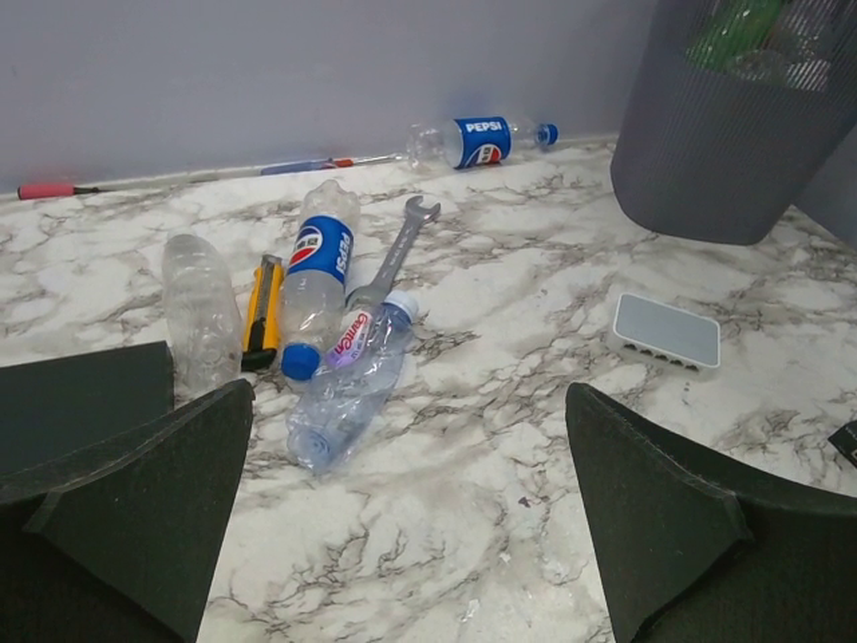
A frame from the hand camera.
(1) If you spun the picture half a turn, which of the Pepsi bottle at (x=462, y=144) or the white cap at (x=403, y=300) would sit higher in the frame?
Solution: the white cap
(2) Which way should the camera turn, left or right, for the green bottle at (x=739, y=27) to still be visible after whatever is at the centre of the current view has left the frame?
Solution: right
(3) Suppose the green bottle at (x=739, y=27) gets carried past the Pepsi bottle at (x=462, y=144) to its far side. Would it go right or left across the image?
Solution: left
